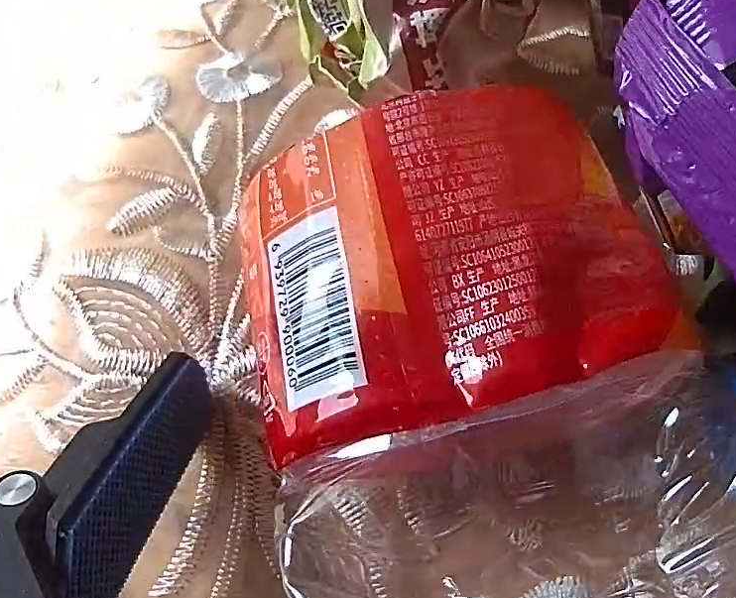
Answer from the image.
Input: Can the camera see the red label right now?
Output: yep
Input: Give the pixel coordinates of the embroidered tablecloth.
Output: <53, 130>
